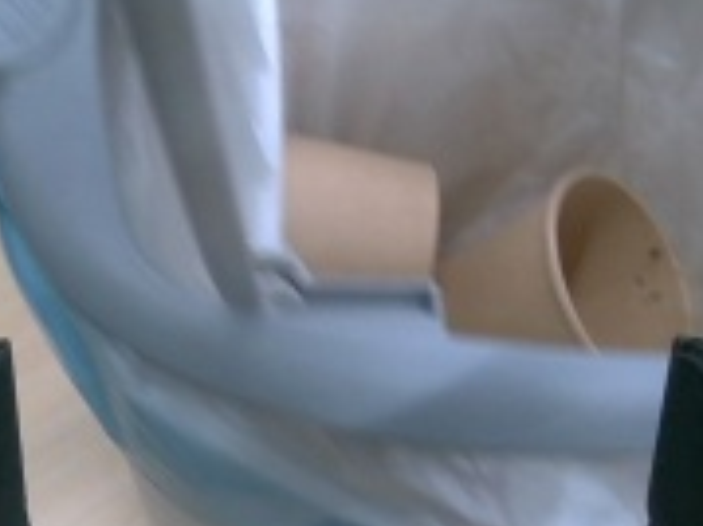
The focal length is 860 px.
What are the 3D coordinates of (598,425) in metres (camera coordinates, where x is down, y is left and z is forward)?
(0.024, -0.035, 0.126)

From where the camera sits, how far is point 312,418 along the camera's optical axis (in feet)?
0.417

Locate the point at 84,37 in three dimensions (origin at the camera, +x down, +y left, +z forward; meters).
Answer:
(-0.041, 0.048, 0.152)

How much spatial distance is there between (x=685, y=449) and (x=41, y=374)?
0.333 m

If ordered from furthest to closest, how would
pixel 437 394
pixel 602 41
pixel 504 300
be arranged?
pixel 602 41 > pixel 504 300 > pixel 437 394

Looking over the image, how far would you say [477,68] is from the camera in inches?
12.03

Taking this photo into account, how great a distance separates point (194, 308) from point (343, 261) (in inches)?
5.45

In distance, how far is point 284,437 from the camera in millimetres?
132

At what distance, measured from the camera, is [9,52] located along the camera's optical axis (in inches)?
5.82

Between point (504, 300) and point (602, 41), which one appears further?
point (602, 41)

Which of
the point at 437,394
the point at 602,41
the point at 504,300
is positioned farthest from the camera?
the point at 602,41

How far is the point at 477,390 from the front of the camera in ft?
0.410

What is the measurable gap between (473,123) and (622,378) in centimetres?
20.4

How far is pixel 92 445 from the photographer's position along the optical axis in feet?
1.181

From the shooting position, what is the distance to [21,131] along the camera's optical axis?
143 mm

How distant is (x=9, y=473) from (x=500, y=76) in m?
0.251

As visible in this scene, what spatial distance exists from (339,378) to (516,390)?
0.025 metres

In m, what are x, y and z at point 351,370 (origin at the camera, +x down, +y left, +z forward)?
(0.016, 0.000, 0.127)

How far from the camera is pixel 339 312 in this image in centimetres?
13.2

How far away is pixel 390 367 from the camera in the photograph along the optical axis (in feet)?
0.416

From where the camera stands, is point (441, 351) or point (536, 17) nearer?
point (441, 351)

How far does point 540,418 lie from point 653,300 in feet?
0.645

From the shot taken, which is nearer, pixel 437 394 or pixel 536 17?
pixel 437 394
